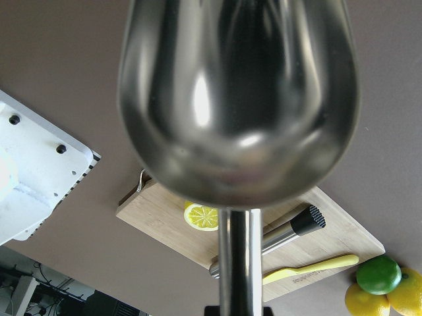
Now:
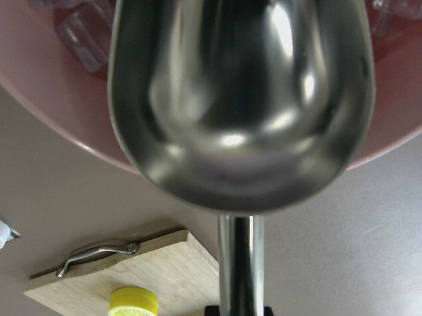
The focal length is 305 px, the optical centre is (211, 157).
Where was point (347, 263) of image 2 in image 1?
[410, 115]
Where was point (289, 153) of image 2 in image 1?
moved
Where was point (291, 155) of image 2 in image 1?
moved
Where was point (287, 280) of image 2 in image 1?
[351, 155]
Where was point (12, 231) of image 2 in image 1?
[93, 154]
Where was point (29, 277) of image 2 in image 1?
[118, 203]
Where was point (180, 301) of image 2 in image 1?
hidden
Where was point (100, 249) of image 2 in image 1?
hidden
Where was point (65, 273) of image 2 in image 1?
[143, 186]
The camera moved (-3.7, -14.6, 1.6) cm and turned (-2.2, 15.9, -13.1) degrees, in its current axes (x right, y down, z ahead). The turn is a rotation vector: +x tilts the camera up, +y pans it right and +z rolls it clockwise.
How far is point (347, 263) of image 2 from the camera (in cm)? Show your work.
Same point in image 1: (410, 115)
Lens distortion: small
With the camera's turn undone = (410, 115) rotated by (2.2, -15.9, 13.1) degrees = (311, 141)
Shift in y = 141 − 263 = -122 px
Pixels from centre = 141 − 157 = -16 px
Depth = (focal length × move down − pixels from centre × move ahead) / shift = (305 × (-14.6) − (-16) × 1.6) / (-122) = (-4453 − (-25.6)) / (-122) = -4427.4 / (-122) = 36.3 cm
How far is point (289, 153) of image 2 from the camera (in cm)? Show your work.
Same point in image 1: it moved, so can't triangulate
Estimated depth ≈ 10.5 cm
